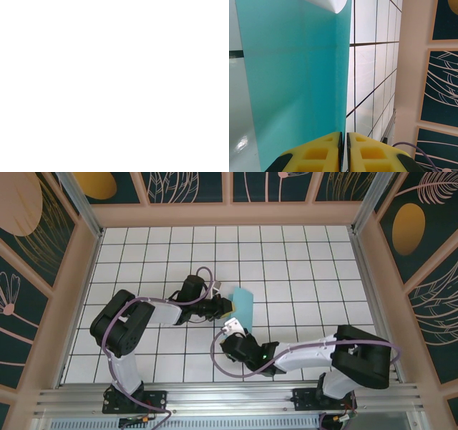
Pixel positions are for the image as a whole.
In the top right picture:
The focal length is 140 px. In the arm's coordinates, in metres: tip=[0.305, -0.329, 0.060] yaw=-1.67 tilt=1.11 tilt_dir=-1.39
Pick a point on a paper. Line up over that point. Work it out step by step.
Paper: pixel (297, 82)
Spot straight below the gripper: (291, 122)
Offset right in the image ≈ 0.009 m
Offset up in the image ≈ 0.032 m
Image right, in the arm's axes = (cos(yaw), sin(yaw)) = (cos(-1.67), sin(-1.67)) = (-0.099, -0.995)
Image up, in the arm's axes = (-sin(yaw), cos(yaw)) = (0.995, -0.099)
Move = offset right * image right + offset up * image up = 0.009 * (-0.099, -0.995) + 0.032 * (0.995, -0.099) = (0.031, -0.012) m
Target = tip + move = (0.305, -0.329) + (0.031, -0.012) = (0.336, -0.341) m
Length of the move = sqrt(0.031^2 + (-0.012)^2) = 0.033 m
Lined up before moving (within 0.02 m)? 0.033 >= 0.02, so no
